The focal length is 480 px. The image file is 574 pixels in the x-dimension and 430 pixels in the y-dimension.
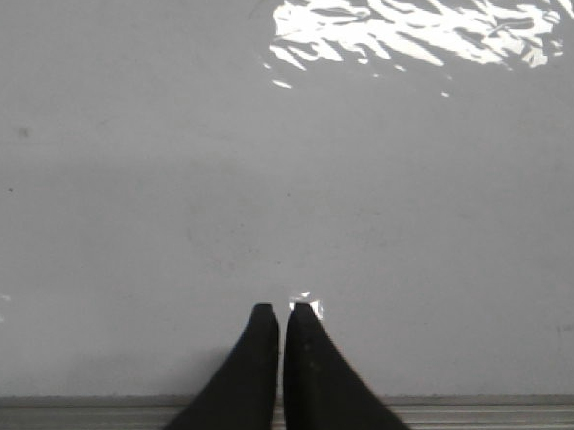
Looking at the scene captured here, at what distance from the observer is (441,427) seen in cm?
14.4

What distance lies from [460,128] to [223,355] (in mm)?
99

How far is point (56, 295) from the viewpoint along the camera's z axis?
5.52 inches

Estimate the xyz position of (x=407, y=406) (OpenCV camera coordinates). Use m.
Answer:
(0.035, 0.056, 0.144)

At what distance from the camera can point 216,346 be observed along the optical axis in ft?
0.465

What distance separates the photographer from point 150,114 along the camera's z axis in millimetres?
145

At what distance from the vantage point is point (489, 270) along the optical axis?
0.147 metres

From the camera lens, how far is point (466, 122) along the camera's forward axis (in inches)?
5.88

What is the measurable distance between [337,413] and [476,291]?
0.294 ft

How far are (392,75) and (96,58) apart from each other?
0.297 feet

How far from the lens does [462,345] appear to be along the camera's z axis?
14.5 cm

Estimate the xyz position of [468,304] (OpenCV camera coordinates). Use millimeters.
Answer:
(54, 27, 146)

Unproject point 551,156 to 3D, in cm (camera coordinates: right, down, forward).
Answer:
(8.2, -1.8, 15.0)

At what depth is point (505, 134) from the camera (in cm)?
15.0

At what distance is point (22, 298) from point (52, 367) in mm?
21

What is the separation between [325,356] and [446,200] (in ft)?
0.256

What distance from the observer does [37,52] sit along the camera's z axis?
143 mm

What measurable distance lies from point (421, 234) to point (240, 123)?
2.54 inches
